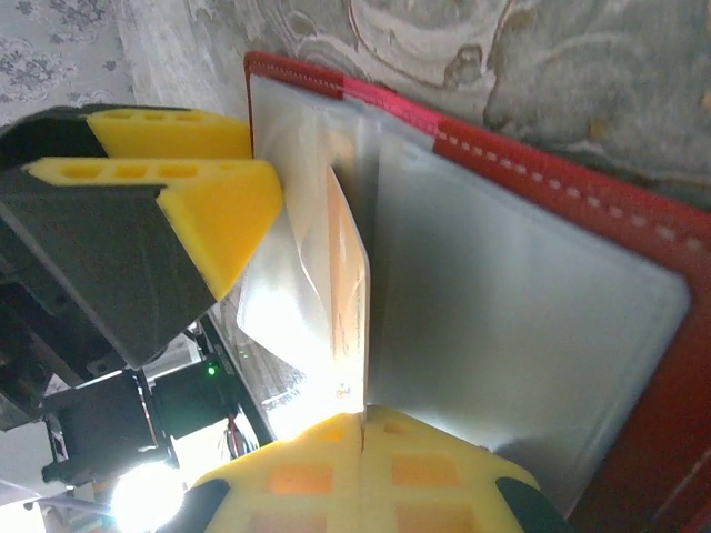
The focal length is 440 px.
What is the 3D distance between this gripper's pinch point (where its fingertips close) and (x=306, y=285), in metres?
0.059

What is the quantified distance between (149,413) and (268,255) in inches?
11.29

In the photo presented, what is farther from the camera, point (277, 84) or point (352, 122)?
point (277, 84)

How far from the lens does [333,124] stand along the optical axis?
0.344ft

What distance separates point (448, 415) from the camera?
3.91 inches

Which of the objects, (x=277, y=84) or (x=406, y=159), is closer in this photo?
(x=406, y=159)

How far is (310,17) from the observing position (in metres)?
0.117

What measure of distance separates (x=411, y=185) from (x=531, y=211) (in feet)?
0.094

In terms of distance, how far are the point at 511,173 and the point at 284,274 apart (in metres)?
0.098

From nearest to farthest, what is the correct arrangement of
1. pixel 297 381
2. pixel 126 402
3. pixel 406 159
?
pixel 406 159
pixel 297 381
pixel 126 402

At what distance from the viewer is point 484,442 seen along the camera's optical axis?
90 millimetres

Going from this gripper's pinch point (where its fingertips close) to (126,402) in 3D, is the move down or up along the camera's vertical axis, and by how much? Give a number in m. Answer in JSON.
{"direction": "down", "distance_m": 0.078}

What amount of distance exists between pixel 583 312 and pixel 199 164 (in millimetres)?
104

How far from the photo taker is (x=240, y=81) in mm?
177

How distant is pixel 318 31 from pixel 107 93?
51.6 centimetres

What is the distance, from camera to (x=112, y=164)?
11.6cm

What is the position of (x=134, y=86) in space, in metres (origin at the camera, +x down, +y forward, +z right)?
(-0.193, 0.459, -0.237)

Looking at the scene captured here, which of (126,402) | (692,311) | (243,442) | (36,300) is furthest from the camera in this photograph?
(243,442)

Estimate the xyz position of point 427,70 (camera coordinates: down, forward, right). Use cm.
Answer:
(-3.9, 8.5, 1.4)

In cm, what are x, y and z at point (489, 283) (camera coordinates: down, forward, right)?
(0.3, 7.7, 2.4)

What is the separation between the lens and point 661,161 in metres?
0.054

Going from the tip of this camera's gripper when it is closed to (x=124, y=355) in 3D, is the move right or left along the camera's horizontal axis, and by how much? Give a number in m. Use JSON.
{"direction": "left", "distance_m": 0.068}

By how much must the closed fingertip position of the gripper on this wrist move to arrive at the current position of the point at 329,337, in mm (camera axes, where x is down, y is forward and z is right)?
(-13, 44, -10)

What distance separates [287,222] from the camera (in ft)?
0.461

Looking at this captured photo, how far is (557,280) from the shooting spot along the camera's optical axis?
0.064 m

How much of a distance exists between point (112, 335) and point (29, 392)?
3.2 cm

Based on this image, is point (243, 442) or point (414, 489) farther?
point (243, 442)
